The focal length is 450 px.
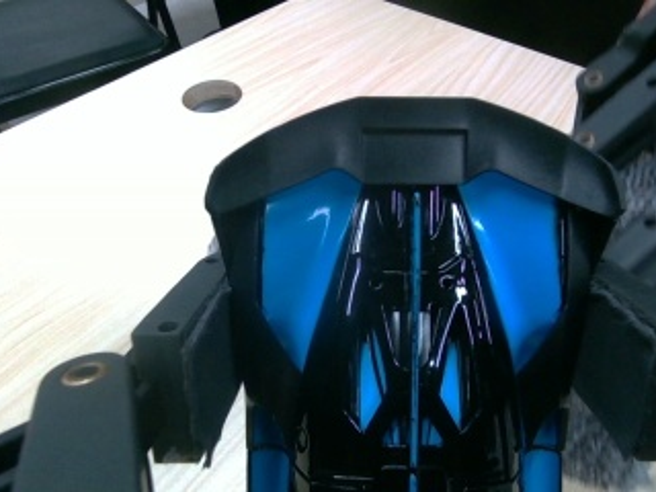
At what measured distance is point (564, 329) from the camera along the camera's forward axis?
0.07 meters

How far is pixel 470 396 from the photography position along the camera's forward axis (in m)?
0.07

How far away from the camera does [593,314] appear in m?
0.07

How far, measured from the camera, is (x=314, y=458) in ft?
0.25

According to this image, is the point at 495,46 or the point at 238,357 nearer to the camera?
the point at 238,357

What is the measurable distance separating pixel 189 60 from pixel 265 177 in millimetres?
395

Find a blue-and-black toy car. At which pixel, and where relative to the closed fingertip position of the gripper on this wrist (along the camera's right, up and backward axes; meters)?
(413, 308), offset (-0.003, -0.003, 0.040)

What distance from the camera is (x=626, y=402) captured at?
0.206 feet

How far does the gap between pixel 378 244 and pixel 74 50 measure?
105.0 cm

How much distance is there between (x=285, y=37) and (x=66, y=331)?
1.102 ft

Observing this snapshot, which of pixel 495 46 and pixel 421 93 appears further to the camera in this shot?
pixel 495 46

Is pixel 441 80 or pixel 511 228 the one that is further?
pixel 441 80

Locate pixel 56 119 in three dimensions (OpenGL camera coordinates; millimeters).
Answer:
(-213, 99, -362)

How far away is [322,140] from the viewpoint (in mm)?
73

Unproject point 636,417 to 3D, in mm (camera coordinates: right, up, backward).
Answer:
(44, -24, -60)

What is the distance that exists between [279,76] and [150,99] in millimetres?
110

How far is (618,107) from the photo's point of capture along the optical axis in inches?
4.70

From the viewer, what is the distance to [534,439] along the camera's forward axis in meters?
0.07
